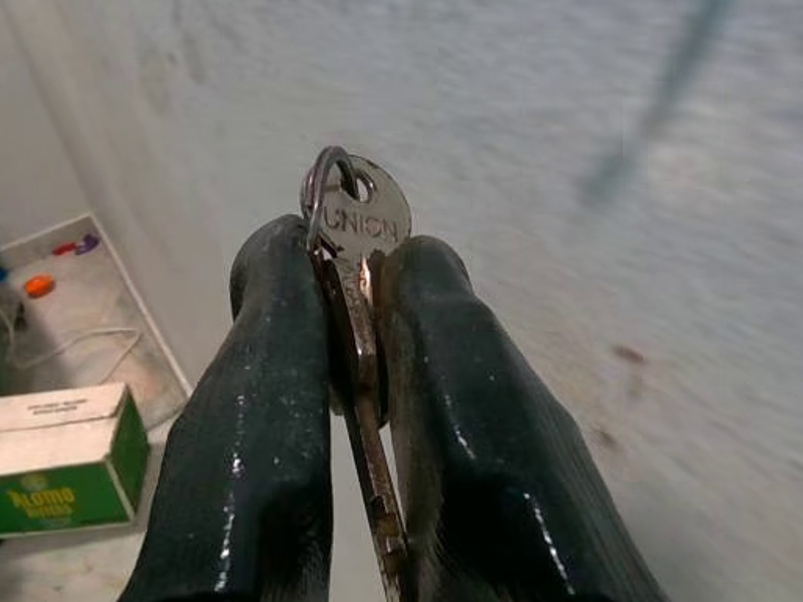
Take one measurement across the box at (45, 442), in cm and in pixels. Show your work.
Real size ~ 22.9 cm
Opposite edges: (39, 392), (56, 530)
Size in pixels = sqrt((56 - 39)**2 + (530 - 392)**2) = 139 px
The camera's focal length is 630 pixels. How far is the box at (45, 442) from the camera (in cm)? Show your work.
Depth = focal length * real size / size in pixels = 630 * 22.9 / 139 = 103.8 cm
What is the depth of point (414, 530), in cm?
7.0
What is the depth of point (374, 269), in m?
0.097
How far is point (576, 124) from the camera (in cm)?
11.8
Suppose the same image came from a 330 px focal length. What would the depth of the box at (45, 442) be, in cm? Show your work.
Depth = focal length * real size / size in pixels = 330 * 22.9 / 139 = 54.4 cm
